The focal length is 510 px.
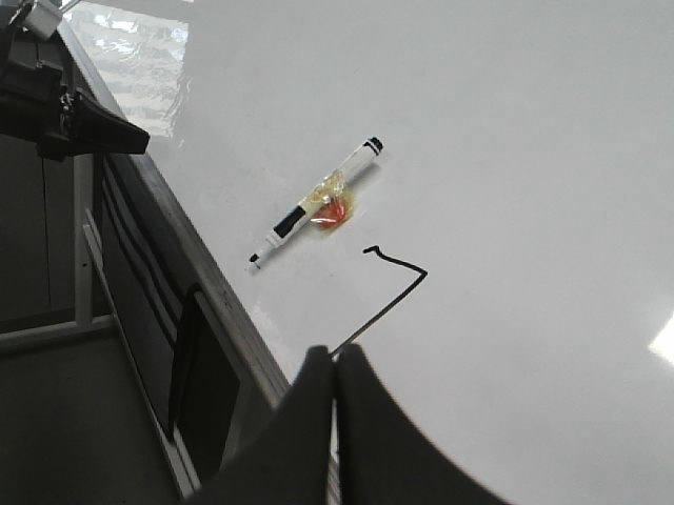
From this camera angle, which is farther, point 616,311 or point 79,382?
point 79,382

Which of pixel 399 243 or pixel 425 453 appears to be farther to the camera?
pixel 399 243

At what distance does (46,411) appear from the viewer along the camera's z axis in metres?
1.218

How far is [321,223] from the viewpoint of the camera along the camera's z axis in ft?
1.372

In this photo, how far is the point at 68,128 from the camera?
431mm

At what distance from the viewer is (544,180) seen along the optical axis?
36.4 cm

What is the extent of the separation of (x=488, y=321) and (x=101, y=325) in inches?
51.16

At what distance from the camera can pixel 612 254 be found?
0.323 m

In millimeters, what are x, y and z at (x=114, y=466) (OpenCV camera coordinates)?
(-493, 490, 1132)

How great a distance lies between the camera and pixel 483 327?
1.072 feet

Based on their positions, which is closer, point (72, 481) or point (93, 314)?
point (72, 481)

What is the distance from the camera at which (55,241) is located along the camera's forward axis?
1192 mm

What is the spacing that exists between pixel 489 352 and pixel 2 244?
117.1 cm

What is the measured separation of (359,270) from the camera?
15.03 inches

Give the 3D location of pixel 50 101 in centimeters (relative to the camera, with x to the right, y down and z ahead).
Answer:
(-23.5, -11.3, 42.1)

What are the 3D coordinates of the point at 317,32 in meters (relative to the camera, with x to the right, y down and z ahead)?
(-0.025, -0.224, 0.554)

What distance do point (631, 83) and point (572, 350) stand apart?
0.686 feet

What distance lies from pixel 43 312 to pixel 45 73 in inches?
41.82

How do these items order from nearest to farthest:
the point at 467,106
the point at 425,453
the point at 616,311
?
the point at 425,453 < the point at 616,311 < the point at 467,106

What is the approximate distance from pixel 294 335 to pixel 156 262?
0.345 metres

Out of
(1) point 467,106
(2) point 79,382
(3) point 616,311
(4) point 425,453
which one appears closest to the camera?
(4) point 425,453

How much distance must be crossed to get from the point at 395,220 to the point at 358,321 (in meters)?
0.085

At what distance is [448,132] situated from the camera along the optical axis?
41.8 centimetres
